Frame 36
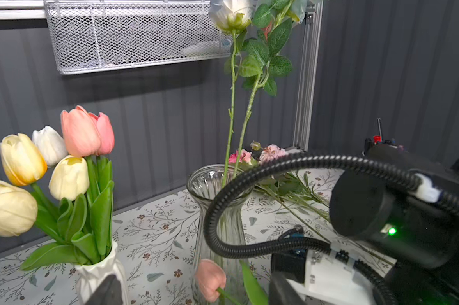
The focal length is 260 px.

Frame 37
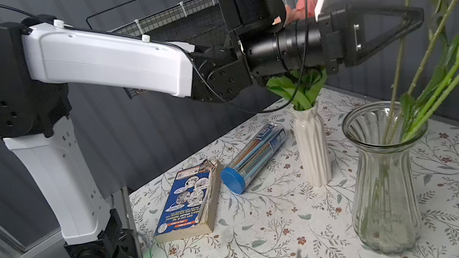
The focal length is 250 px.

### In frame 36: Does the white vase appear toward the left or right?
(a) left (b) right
(a) left

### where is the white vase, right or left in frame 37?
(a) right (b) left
(a) right

